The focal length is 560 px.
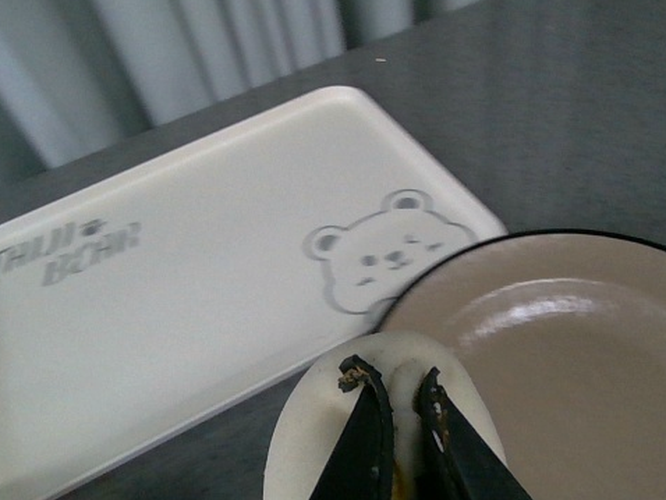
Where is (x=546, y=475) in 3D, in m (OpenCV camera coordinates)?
(0.104, 0.110, 0.261)

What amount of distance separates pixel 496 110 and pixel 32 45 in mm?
400

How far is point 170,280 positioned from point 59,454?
14.1 cm

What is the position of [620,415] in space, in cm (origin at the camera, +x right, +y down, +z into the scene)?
(14.5, 8.3, 27.0)

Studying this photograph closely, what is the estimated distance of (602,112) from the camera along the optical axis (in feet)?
1.529

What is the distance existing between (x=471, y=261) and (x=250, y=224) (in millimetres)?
200

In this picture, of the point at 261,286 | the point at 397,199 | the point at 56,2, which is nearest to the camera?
the point at 261,286

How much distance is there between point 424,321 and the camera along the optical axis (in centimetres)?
29.9

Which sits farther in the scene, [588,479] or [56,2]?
[56,2]

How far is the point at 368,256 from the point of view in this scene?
40.1 centimetres

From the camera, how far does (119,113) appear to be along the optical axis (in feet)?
1.851

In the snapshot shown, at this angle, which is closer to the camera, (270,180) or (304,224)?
(304,224)

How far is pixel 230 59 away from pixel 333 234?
237mm

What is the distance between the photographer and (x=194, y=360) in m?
0.363

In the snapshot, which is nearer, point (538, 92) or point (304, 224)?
point (304, 224)

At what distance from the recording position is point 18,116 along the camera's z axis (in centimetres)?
52.0

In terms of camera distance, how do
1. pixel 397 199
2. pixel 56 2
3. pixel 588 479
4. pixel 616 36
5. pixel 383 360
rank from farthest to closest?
pixel 616 36 → pixel 56 2 → pixel 397 199 → pixel 588 479 → pixel 383 360

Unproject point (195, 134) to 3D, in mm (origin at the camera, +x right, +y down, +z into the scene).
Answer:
(-132, -111, 548)

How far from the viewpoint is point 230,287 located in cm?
40.4

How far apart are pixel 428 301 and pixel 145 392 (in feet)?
0.620

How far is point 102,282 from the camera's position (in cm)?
42.9

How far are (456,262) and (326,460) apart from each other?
0.745ft

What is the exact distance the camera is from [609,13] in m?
0.574
